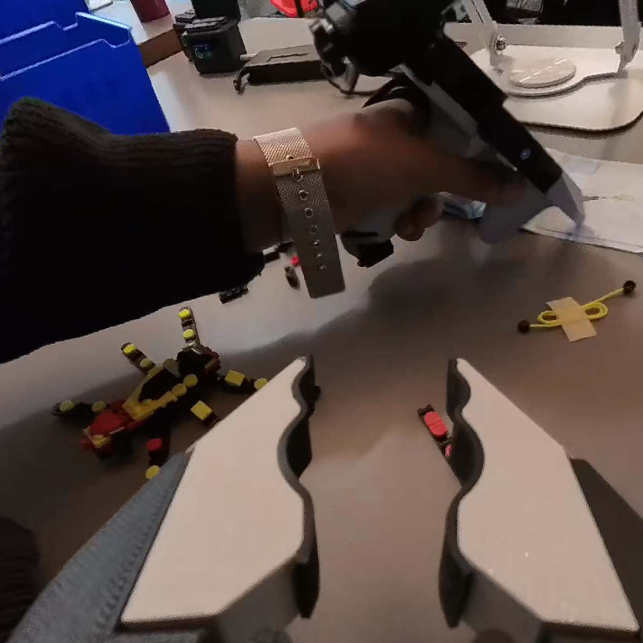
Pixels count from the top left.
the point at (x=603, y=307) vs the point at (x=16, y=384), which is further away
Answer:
point at (x=16, y=384)
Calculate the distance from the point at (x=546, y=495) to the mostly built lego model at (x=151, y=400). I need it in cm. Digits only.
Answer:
23.8
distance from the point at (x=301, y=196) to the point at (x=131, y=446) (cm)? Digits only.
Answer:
16.7
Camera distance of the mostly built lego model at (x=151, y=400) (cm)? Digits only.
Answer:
26.7
